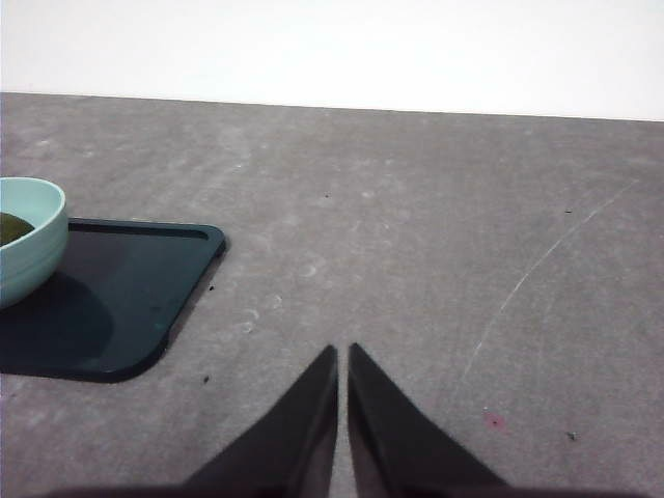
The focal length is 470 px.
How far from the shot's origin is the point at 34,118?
653 mm

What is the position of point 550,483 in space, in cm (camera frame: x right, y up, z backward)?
(9.6, -10.8, -21.4)

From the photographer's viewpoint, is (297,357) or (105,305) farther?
(105,305)

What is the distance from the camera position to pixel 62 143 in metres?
0.572

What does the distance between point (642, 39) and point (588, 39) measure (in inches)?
2.57

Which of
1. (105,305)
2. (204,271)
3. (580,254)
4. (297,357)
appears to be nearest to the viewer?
(297,357)

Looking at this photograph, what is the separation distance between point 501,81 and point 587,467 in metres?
0.544

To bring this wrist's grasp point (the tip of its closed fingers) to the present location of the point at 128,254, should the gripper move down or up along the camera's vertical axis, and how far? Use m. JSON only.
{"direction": "up", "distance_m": 0.024}

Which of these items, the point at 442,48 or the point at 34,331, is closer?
the point at 34,331

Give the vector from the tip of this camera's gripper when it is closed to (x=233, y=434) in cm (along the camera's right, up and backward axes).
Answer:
(-5.4, -6.4, -11.3)

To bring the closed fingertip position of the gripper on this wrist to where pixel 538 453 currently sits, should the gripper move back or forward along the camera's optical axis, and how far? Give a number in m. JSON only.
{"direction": "forward", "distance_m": 0.104}

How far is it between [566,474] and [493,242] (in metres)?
0.202

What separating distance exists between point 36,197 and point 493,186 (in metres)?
0.398

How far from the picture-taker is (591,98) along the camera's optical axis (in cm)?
63.4

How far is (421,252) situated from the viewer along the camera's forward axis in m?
0.373

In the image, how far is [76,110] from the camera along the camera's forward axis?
680 millimetres

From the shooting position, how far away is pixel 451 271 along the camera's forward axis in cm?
35.2

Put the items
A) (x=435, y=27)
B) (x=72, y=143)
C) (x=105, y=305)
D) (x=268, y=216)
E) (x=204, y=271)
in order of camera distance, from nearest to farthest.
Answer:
(x=105, y=305) < (x=204, y=271) < (x=268, y=216) < (x=72, y=143) < (x=435, y=27)

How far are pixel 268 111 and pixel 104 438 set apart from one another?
0.534 metres

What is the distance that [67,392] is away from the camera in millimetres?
258

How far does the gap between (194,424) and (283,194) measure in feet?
0.857

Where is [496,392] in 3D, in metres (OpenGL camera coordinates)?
(0.086, -0.080, -0.258)

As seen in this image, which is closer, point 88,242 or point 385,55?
point 88,242

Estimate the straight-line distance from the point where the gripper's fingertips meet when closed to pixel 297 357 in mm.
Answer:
163

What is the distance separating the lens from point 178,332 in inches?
11.69

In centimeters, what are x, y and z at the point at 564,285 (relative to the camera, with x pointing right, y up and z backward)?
(16.1, -2.8, -33.7)

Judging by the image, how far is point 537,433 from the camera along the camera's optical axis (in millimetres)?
236
